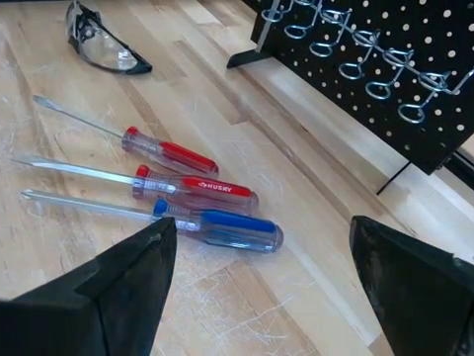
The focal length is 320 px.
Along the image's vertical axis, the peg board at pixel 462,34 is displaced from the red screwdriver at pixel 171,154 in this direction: up.
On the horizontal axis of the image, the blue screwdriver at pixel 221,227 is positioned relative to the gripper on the left.
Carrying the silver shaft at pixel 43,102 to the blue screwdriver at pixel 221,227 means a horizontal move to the right in the frame.
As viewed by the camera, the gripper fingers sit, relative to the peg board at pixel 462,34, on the left.
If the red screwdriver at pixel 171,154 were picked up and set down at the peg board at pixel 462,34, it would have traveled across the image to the right.
